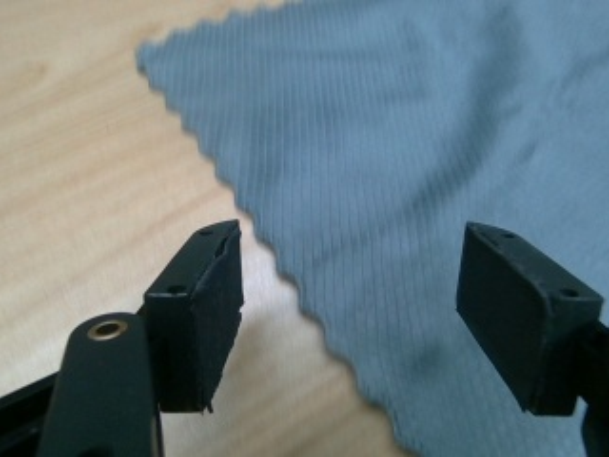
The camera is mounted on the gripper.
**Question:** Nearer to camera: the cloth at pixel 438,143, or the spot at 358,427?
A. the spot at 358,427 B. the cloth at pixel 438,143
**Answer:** A. the spot at 358,427

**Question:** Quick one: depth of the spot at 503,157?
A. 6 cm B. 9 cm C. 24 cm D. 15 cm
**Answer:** D. 15 cm

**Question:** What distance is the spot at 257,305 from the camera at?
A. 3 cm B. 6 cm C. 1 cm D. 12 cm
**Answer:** D. 12 cm

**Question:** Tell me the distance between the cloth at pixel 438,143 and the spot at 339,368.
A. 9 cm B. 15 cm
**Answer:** A. 9 cm

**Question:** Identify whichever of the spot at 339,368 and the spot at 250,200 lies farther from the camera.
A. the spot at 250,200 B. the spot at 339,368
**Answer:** A. the spot at 250,200

